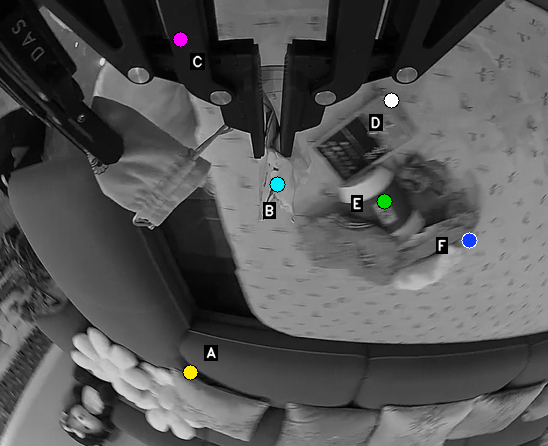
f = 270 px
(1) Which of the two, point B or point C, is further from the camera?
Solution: Point B
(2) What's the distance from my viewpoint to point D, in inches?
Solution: 8.7 inches
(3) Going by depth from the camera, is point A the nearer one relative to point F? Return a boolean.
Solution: False
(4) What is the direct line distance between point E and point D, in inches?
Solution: 4.0 inches
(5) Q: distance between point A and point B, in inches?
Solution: 45.4 inches
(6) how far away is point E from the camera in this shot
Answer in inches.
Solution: 9.9 inches
